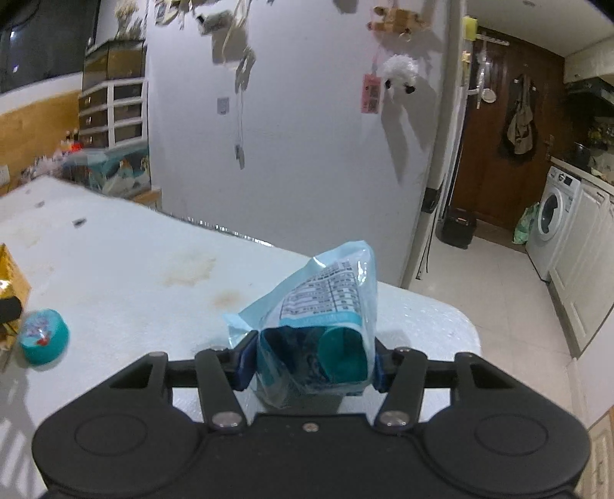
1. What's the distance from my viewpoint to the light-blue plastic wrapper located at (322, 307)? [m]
Around 0.112 metres.
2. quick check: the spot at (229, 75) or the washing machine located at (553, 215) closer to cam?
Pretty sure it's the spot at (229, 75).
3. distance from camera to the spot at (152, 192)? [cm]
Estimated at 113.0 centimetres.
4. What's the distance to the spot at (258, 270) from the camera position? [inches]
Looks like 10.3 inches.
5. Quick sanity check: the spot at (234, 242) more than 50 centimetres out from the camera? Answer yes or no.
no
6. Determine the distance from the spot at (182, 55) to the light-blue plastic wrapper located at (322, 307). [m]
1.165 metres or so.
